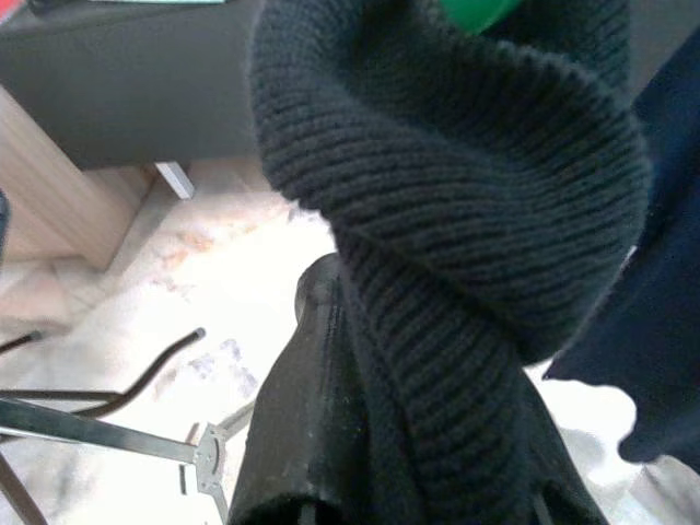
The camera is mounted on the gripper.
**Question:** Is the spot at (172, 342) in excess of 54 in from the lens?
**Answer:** no

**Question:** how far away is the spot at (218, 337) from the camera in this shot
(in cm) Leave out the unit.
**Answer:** 90.0

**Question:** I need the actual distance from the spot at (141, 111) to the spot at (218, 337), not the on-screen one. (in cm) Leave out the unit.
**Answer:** 47.9

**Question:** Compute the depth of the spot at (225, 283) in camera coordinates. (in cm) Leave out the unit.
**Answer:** 97.8

